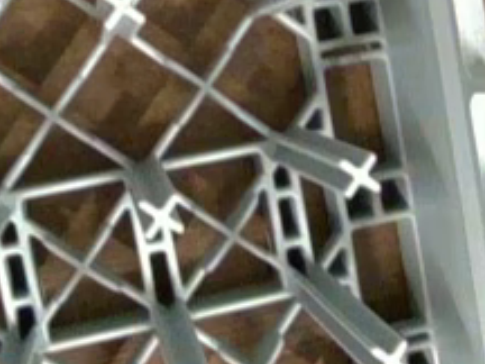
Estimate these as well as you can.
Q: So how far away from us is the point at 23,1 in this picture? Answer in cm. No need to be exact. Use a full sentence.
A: From where the picture was taken, the point at 23,1 is about 25 cm away.
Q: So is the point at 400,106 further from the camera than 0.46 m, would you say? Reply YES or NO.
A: NO
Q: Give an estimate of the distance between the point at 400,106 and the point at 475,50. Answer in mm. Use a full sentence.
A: As the crow flies, the point at 400,106 to the point at 475,50 is 50 mm.
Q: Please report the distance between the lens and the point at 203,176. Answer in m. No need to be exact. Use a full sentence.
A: The point at 203,176 has a depth from the camera of 0.27 m.
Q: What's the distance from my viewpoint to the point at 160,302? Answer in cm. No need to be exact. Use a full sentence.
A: Seen from the camera, the point at 160,302 lies at a depth of 27 cm.
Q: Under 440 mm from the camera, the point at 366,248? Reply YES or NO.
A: YES
